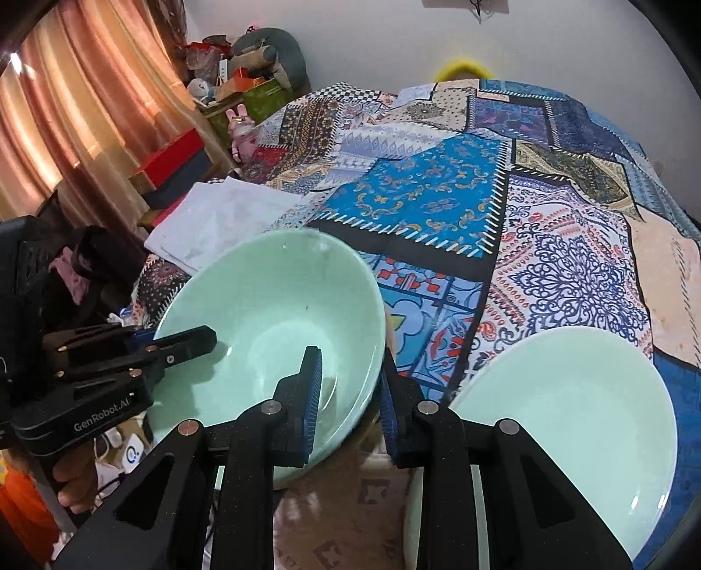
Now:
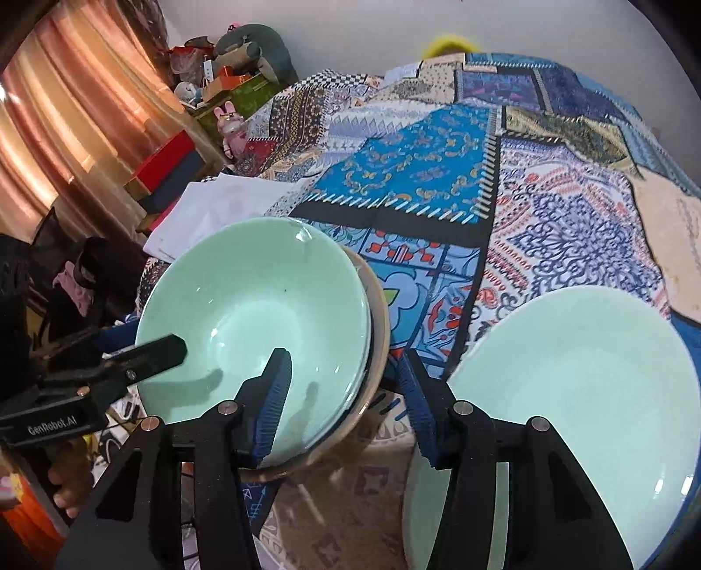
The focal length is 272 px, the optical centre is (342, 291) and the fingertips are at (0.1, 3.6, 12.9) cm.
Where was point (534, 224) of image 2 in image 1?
[535, 263]
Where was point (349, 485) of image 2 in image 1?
[352, 494]
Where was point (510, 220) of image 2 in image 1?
[513, 257]
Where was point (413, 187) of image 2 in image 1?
[423, 217]
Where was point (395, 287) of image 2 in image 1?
[402, 313]
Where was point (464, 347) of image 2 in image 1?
[463, 375]
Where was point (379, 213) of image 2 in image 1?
[389, 240]
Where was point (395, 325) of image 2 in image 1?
[400, 349]
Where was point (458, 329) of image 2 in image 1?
[459, 358]
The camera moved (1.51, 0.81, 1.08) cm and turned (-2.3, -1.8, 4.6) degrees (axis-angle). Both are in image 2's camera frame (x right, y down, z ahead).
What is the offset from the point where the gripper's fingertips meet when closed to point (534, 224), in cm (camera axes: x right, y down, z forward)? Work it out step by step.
In image 1: (535, 263)
Lens distortion: significant, but it mostly cancels in the depth
Without the rotation = (535, 263) rotated by (2.3, 1.8, -4.6) degrees = (546, 235)
Parallax in x = 546 - 534 = 12 px
Pixels from centre = 546 - 342 = 204 px
Depth = (focal length × move right - pixels from centre × move ahead) / parallax = (272 × 1.51 - 204 × 1.08) / 12 = (410.72 - 220.32) / 12 = 190.4 / 12 = 15.9 cm
Right of the camera ≈ 14.2 cm
Down from the camera ≈ -5.0 cm
Offset = (right, down, depth) - fingertips = (14.2, -5.0, 15.9) - (0.1, 3.6, 12.9) = (14.1, -8.6, 3.0) cm
Would the fingertips close on that exact spot? no
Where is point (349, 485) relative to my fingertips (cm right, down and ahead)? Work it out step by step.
In image 1: (352, 494)
Lens distortion: too large to triangulate
Depth ≈ 11.8 cm
Right of the camera ≈ 0.4 cm
Down from the camera ≈ 10.3 cm
Offset = (right, down, depth) - fingertips = (0.4, 10.3, 11.8) - (0.1, 3.6, 12.9) = (0.3, 6.7, -1.1) cm
Would the fingertips close on that exact spot? no
